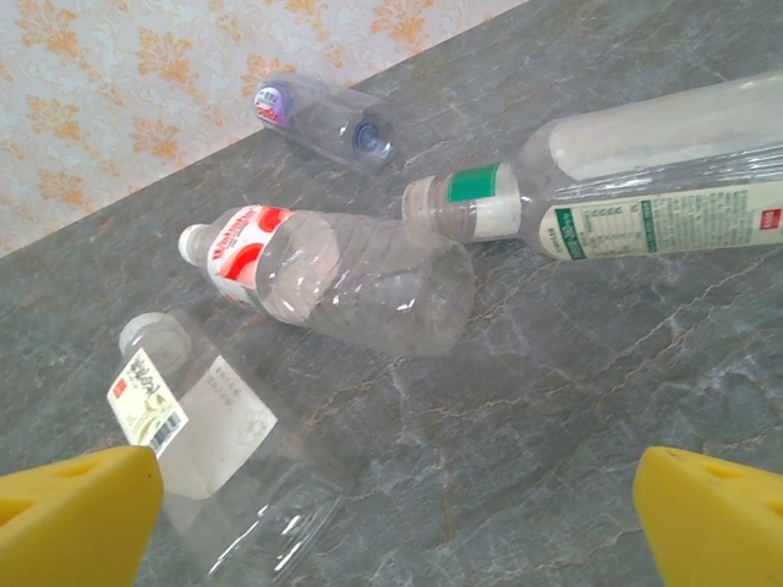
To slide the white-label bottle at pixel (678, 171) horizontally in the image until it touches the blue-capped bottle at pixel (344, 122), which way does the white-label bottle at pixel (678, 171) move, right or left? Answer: left
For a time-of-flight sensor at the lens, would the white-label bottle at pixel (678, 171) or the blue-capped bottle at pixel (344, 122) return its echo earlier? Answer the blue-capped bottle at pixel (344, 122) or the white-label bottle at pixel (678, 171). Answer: the white-label bottle
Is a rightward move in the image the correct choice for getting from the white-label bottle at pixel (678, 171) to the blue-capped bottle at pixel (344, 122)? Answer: no
